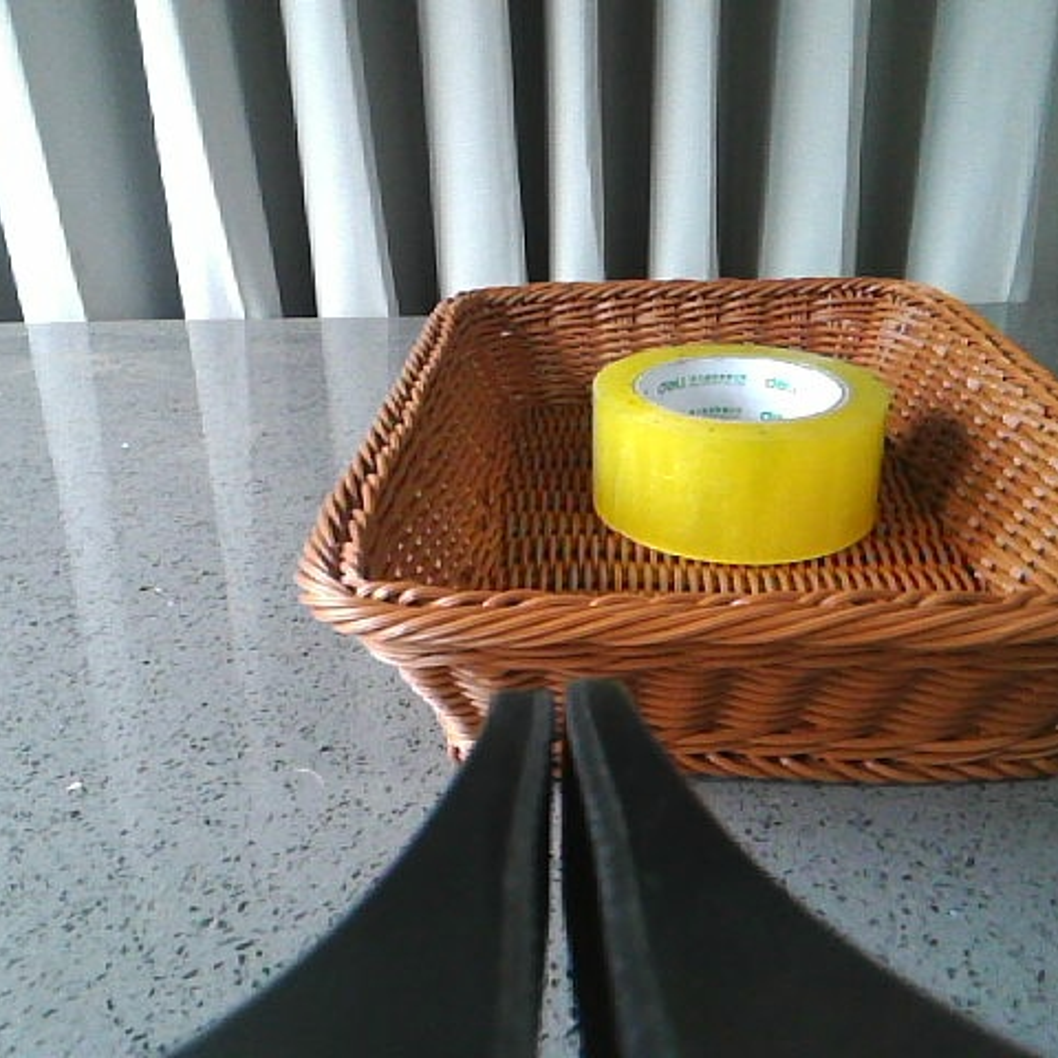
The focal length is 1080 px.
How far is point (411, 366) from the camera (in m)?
0.426
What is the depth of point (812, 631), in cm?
24.5
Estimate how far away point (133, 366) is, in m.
0.661
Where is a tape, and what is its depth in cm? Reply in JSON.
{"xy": [739, 452], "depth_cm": 36.9}
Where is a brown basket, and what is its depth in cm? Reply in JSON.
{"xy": [1043, 567], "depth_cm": 34.3}
